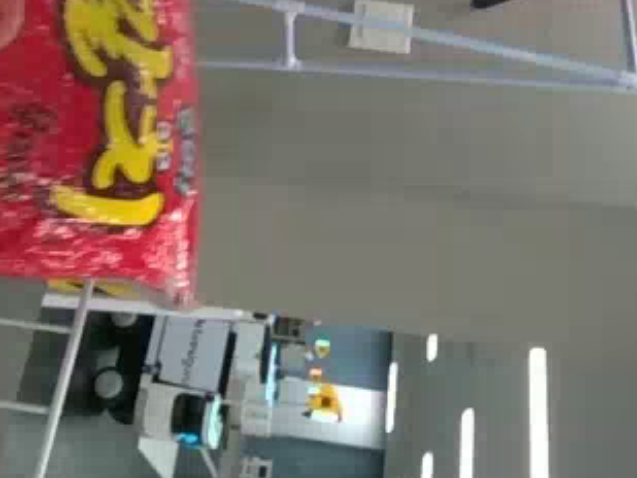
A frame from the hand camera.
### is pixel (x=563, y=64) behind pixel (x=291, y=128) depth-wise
no

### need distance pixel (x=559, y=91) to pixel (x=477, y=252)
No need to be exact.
0.4 metres

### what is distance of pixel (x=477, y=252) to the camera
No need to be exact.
1.7 metres

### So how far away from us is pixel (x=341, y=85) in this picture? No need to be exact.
1.5 metres

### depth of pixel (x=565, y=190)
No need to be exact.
1.5 metres

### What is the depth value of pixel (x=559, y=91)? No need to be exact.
1.5 metres

